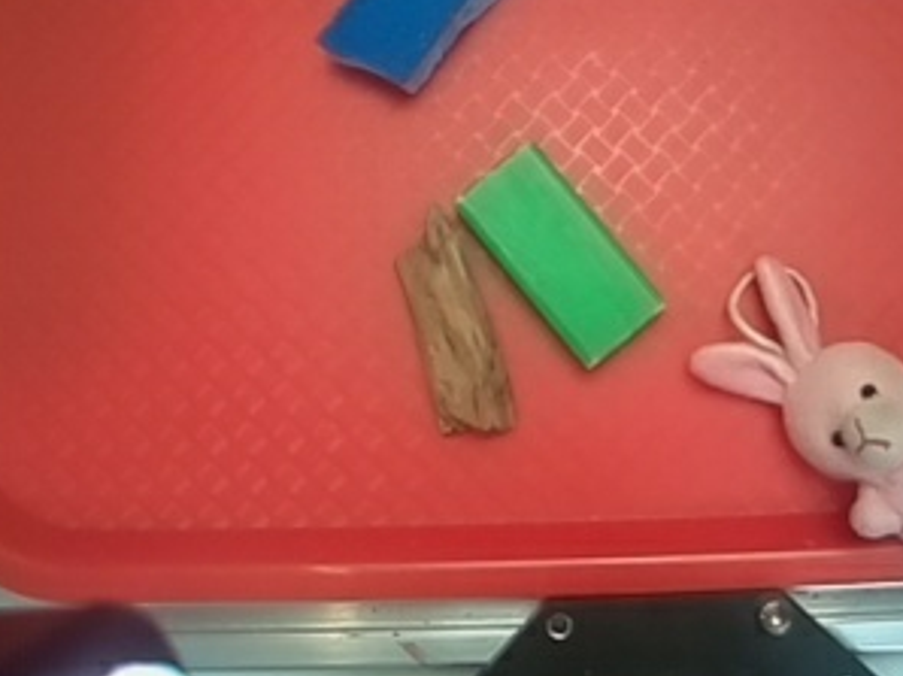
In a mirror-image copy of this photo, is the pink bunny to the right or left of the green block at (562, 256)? left
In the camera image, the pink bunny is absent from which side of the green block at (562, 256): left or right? left
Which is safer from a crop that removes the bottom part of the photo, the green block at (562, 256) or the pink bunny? the green block
